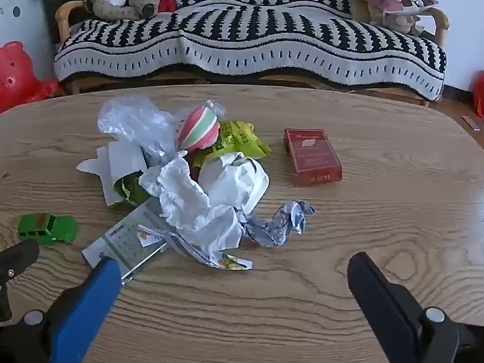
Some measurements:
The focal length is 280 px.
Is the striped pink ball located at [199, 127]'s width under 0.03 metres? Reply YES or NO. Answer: NO.
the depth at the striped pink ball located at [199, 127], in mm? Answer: Depth: 296 millimetres.
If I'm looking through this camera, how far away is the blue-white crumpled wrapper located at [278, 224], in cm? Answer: Approximately 24.4 centimetres.
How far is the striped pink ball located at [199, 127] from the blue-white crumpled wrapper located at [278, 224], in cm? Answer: roughly 13.4 centimetres
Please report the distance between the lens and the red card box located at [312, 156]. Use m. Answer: Estimated at 0.326 metres.
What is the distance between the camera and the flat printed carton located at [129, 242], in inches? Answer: It's 9.9 inches away.
